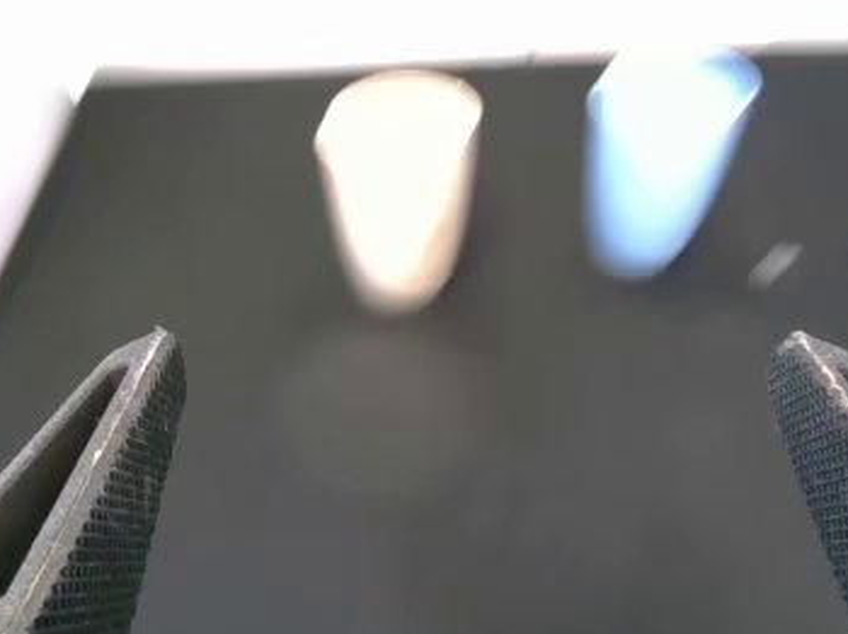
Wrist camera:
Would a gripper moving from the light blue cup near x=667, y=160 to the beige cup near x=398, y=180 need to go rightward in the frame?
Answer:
No.
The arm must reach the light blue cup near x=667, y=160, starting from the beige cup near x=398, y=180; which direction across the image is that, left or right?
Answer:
Right.
